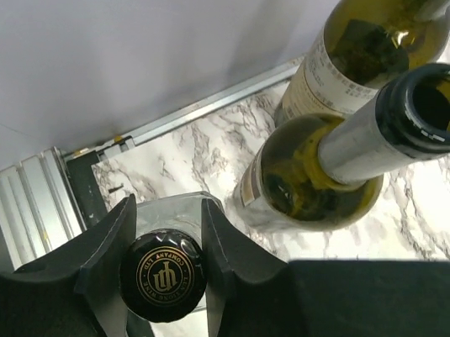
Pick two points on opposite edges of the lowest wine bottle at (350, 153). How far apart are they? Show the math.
True span ≈ 5.8 cm
Endpoints: (334, 115), (372, 206)
Apparent span = √((372 − 334)² + (206 − 115)²) = 99 px
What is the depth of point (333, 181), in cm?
16.8
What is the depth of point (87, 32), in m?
0.240
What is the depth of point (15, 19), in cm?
20.3
